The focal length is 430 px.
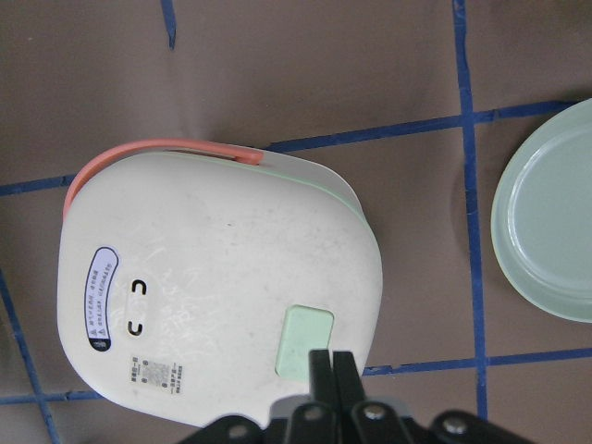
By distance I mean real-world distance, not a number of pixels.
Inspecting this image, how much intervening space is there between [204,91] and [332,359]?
30.1 centimetres

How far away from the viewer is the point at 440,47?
35.8cm

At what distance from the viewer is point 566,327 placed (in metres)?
0.409

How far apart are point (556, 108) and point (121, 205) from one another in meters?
0.352

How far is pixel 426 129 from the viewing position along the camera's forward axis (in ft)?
1.230

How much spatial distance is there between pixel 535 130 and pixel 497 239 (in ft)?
0.312

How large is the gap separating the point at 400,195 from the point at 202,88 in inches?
8.00

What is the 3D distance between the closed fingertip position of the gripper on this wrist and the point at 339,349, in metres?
0.077

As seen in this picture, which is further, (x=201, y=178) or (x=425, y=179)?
(x=425, y=179)

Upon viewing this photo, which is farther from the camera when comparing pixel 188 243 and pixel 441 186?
pixel 441 186

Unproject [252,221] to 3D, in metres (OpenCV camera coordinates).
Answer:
(-0.025, 0.001, 0.220)

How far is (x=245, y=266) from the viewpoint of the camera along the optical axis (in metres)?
0.224

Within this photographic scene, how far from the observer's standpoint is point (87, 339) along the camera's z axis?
24.2cm

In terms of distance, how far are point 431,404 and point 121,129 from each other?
1.347 ft

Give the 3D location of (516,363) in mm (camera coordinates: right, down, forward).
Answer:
(213, 142, 422)

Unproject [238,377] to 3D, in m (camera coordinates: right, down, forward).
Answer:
(-0.035, 0.089, 0.239)

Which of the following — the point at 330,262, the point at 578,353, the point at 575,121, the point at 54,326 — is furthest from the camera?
the point at 54,326

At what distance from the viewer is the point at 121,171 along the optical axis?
8.98 inches

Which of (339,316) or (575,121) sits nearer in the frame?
(339,316)

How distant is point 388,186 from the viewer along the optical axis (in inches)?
15.34

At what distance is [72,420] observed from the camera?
484mm

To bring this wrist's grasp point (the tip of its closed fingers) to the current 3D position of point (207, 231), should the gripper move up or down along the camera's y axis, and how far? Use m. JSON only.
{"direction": "up", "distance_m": 0.054}

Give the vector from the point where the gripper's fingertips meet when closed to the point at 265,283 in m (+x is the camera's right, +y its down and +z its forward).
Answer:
(-0.030, -0.026, 0.065)

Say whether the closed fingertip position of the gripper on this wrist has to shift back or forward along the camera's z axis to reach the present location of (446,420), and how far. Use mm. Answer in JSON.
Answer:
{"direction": "back", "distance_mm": 53}

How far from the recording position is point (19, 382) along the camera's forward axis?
0.478 meters

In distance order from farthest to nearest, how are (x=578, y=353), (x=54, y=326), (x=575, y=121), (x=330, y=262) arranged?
(x=54, y=326) → (x=578, y=353) → (x=575, y=121) → (x=330, y=262)

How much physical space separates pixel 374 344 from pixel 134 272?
10.87 inches
